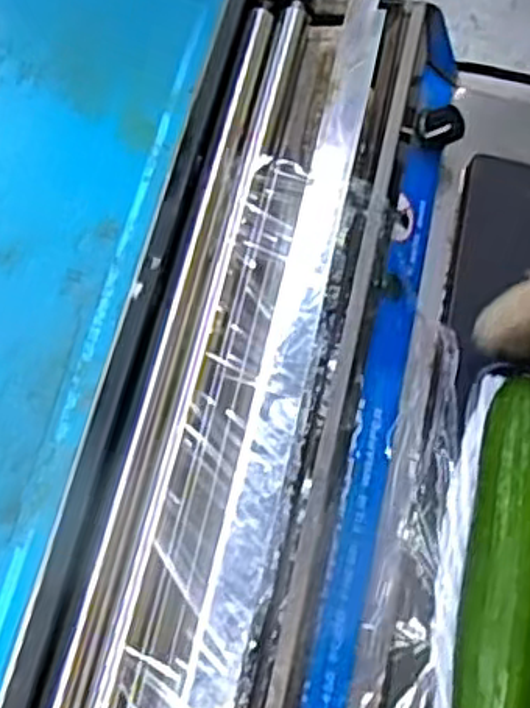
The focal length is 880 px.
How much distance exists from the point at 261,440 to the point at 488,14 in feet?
1.428

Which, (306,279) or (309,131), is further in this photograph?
(309,131)

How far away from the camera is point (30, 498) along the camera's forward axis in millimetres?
341

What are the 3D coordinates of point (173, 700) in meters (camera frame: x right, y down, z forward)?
(-0.031, 0.117, 0.314)

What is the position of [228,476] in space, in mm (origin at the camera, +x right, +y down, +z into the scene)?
(-14, 45, 339)

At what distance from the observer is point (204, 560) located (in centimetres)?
32.9

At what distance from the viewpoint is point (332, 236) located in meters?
0.367

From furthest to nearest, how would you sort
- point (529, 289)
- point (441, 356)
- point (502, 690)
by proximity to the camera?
point (441, 356) > point (529, 289) > point (502, 690)

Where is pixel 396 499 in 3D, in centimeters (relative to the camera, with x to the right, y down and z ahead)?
(5.4, 5.8, 36.4)

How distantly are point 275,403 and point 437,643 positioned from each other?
0.110m

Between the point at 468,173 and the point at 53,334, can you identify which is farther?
the point at 468,173

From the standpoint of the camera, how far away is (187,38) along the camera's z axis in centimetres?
41.2

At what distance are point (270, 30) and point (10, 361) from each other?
0.677ft

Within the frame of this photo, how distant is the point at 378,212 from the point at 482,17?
0.334 m

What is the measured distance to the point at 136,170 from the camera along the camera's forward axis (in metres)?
0.386

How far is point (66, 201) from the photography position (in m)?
0.385

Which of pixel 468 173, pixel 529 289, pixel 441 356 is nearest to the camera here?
pixel 529 289

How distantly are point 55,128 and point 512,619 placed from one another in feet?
0.914

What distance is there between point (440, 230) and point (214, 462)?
0.184 metres

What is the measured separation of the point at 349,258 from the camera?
1.181ft

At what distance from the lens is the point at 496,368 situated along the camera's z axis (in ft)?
1.279

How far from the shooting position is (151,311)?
355mm
